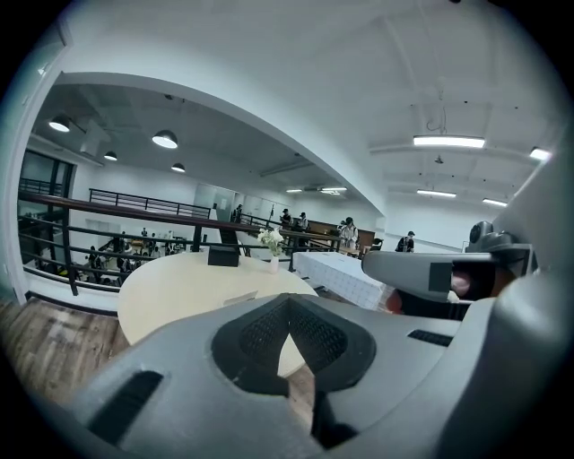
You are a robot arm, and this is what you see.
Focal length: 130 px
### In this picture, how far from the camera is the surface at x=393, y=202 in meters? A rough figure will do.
4.5

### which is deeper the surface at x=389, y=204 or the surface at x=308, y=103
surface at x=389, y=204

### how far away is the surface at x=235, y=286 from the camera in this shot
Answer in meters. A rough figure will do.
0.6

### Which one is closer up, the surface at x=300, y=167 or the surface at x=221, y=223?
surface at x=221, y=223

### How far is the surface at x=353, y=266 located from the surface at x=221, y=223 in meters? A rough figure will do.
1.5

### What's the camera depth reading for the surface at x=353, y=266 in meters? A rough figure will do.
1.4

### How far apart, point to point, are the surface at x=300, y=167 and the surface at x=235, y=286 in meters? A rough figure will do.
4.7

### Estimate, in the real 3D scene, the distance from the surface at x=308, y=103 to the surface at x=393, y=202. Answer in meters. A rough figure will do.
5.0

